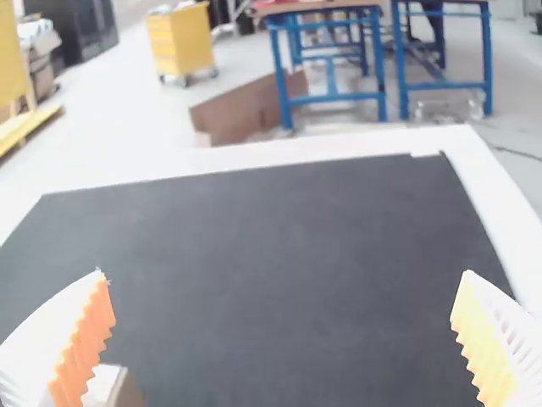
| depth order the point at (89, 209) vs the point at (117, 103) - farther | point at (117, 103) |
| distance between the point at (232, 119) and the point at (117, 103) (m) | 2.32 |
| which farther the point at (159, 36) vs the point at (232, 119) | point at (159, 36) |
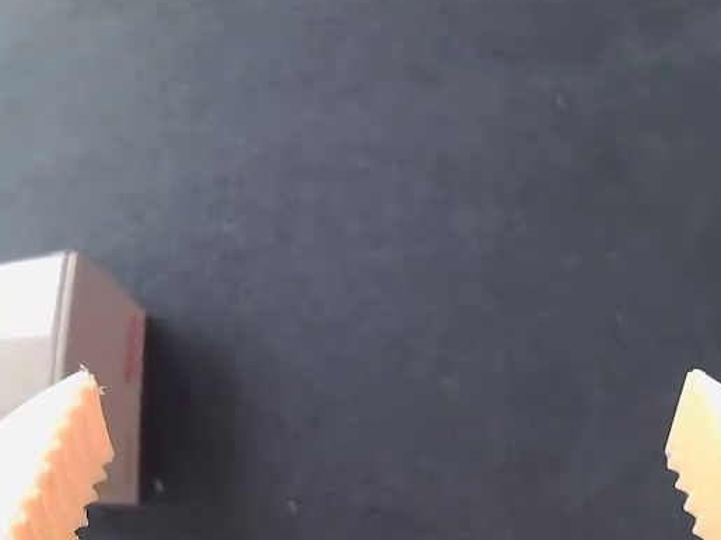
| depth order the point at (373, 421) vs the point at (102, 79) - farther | point at (102, 79) |
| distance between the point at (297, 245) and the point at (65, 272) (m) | 0.15 |
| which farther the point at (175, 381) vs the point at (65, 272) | point at (175, 381) |
